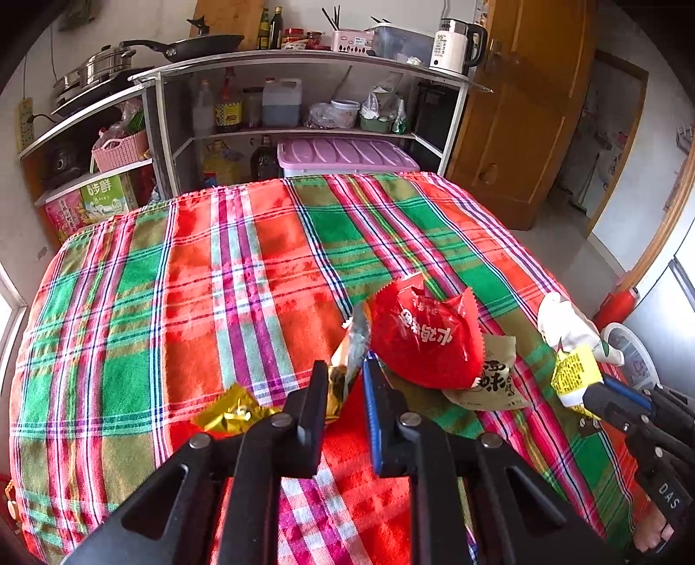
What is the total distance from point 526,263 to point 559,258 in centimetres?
158.4

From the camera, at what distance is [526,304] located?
0.21 metres

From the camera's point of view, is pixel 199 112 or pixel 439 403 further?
pixel 199 112

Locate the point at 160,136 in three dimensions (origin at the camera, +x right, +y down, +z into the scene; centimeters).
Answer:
(-57.2, -50.9, 57.1)

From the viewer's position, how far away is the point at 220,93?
2.329 ft

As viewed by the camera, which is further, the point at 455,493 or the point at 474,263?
the point at 474,263

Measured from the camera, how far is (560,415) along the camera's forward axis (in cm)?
13.8

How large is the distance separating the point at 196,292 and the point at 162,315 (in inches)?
1.23

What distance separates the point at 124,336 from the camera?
0.14 metres

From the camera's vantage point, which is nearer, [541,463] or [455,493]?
[455,493]

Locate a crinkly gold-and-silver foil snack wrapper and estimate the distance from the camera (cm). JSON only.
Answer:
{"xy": [348, 348], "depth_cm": 12.8}

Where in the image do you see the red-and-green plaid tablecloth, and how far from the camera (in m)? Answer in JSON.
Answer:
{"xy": [174, 283], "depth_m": 0.177}

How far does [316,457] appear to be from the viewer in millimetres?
70

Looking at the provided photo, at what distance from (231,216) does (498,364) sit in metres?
0.26

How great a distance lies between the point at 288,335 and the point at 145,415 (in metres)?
0.10

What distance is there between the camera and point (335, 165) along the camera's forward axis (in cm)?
84.1

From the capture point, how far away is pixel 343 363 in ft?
0.41

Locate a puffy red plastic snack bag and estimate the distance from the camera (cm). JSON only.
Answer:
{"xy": [424, 339], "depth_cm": 16.5}

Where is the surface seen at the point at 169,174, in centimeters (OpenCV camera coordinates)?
(-58.1, -41.6, 67.8)

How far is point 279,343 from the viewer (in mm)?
158
